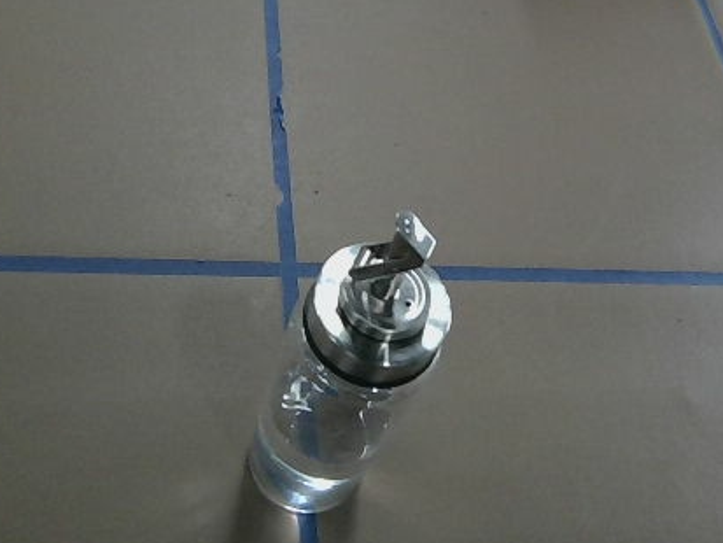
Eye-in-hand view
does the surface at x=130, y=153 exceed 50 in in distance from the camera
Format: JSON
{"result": false}
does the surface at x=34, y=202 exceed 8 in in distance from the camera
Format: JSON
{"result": true}
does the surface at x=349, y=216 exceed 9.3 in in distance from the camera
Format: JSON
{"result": true}
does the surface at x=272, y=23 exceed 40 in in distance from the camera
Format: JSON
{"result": false}
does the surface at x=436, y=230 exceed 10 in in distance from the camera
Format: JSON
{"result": true}
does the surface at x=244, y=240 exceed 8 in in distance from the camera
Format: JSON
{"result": true}
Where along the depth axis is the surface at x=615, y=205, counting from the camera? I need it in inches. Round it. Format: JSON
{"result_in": 23}
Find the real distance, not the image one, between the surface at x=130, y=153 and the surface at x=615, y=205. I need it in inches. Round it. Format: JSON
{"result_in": 13}
